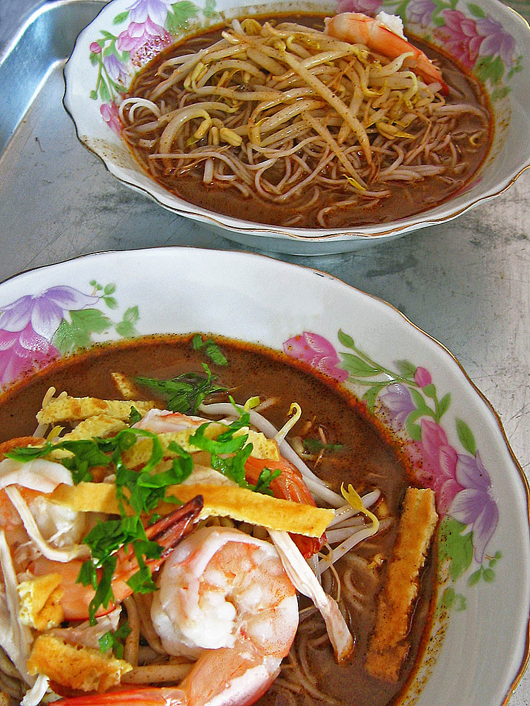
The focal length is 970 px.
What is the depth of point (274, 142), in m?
0.394
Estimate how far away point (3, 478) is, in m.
0.271
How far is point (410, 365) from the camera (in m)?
0.310
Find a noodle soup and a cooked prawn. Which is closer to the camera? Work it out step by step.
Noodle soup: at (304, 126), depth: about 39.6 cm
Cooked prawn: at (252, 469), depth: about 28.5 cm
Comparison: 28.5 < 39.6
Closer to the camera: cooked prawn
